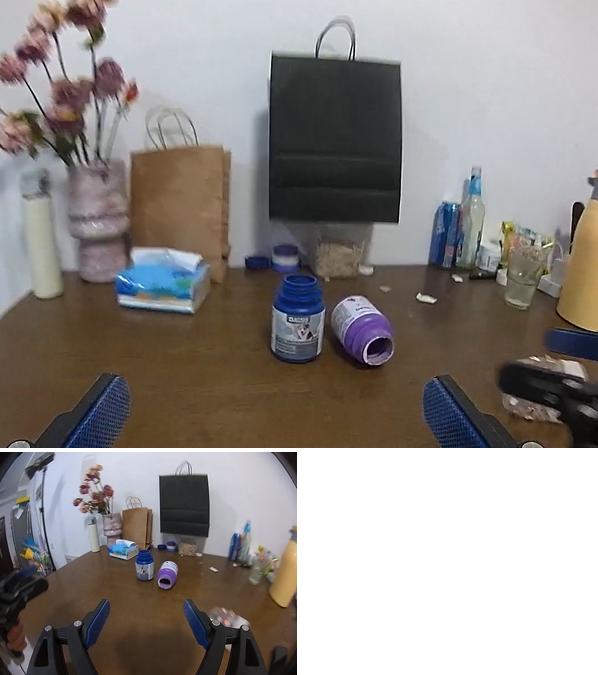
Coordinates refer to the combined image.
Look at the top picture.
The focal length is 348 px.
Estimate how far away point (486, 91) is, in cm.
68.9
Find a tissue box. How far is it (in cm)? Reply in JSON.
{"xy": [164, 286], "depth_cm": 50.5}
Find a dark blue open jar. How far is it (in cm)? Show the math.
Location: (298, 320)
Opposite edges: (296, 363), (300, 273)
Apparent size = √((300 - 296)² + (363 - 273)²) = 90 px
Actual size ≈ 10.7 cm
Distance from the camera = focal length · actual size / apparent size = 348 · 10.7 / 90 = 41.4 cm
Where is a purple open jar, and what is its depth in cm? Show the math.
Location: (362, 331)
Opposite edges: (340, 345), (385, 317)
Apparent size = √((385 - 340)² + (345 - 317)²) = 53 px
Actual size ≈ 6.3 cm
Distance from the camera = focal length · actual size / apparent size = 348 · 6.3 / 53 = 41.4 cm
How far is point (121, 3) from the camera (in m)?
0.530
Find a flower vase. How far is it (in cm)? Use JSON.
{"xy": [98, 221], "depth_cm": 58.3}
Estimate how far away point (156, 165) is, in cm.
62.9
